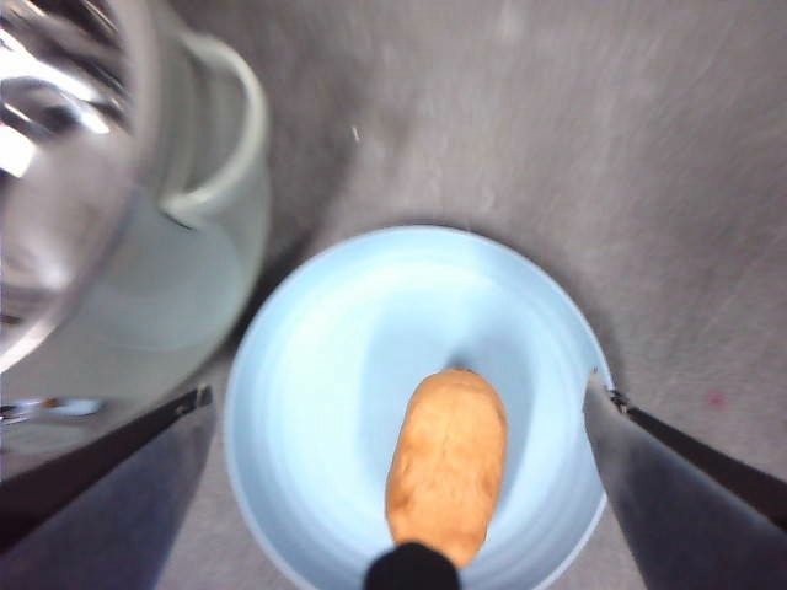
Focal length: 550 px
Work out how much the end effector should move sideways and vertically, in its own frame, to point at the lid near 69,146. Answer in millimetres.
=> Left: 204 mm, then up: 33 mm
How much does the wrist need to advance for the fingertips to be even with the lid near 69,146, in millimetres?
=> Approx. 237 mm
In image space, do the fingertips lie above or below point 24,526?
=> Above
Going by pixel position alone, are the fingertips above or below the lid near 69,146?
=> Below
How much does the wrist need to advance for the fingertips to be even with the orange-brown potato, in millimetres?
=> Approx. 85 mm
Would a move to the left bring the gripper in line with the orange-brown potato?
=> No
